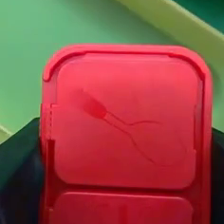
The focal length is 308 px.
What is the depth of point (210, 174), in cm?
8.3
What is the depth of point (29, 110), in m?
0.208
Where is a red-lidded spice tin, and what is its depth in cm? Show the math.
Position in the image: (126, 120)
Opposite edges: (41, 145), (210, 147)
Apparent size = sqrt((210 - 41)^2 + (147 - 145)^2) = 169 px
Physical size: about 4.6 cm
Depth = focal length * physical size / apparent size = 308 * 4.6 / 169 = 8.4 cm
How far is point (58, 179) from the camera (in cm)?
8.4
